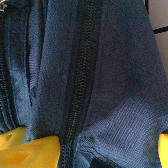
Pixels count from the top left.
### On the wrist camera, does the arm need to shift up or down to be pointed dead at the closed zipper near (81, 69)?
up

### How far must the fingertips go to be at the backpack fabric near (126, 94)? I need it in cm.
~3cm

